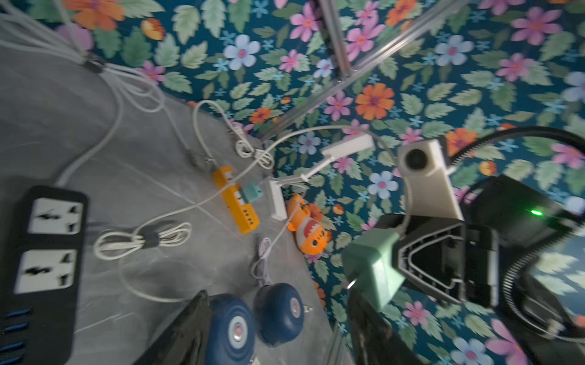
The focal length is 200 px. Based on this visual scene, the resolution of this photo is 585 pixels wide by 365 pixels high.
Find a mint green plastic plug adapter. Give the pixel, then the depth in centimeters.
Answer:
(370,268), 13.8 centimeters

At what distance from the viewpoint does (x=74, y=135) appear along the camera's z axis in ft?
0.920

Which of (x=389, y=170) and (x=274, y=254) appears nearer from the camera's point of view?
(x=274, y=254)

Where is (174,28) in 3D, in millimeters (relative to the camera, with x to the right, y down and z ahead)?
(-201, -273, 380)

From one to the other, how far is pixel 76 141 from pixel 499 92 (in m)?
0.959

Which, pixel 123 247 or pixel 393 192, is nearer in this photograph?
pixel 123 247

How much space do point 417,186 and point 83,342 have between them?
1.216 ft

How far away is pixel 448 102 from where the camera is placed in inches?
24.52

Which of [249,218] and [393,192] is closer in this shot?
[249,218]

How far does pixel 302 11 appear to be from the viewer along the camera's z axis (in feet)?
1.500

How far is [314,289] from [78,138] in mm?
694

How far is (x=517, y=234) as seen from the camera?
20.5 cm

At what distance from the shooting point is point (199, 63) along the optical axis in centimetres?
46.3

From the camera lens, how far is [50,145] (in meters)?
0.252

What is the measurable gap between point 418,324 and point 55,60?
39.65 inches

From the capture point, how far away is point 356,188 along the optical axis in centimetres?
74.0

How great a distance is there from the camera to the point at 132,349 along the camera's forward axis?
240 mm

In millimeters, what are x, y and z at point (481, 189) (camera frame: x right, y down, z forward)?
(236, 6, 241)
